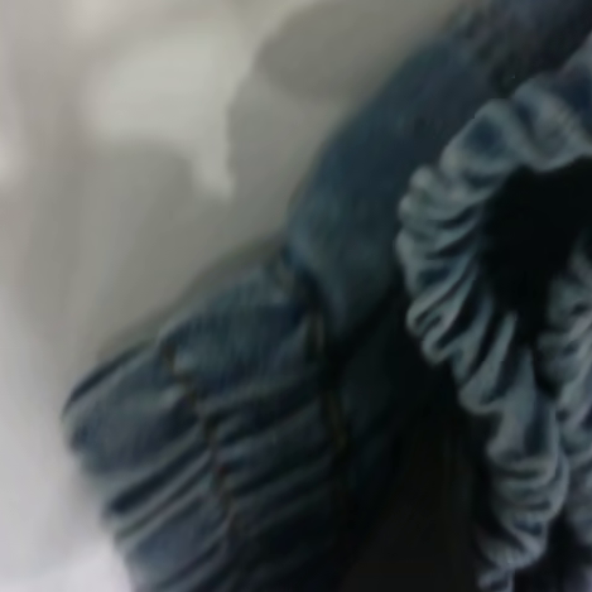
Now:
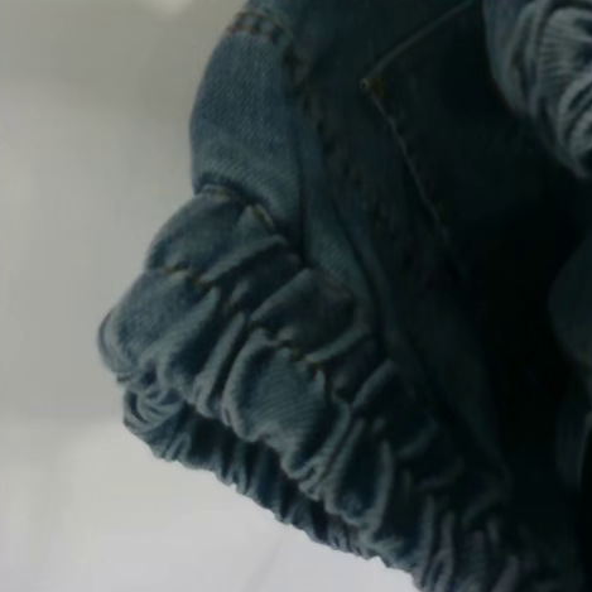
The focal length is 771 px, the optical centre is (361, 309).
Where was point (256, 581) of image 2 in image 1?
out of view
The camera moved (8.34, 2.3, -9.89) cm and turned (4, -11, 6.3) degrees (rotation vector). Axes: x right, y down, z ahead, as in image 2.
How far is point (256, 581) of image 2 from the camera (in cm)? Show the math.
Same point in image 1: out of view, so can't triangulate
Depth by eye: about 27.0 cm
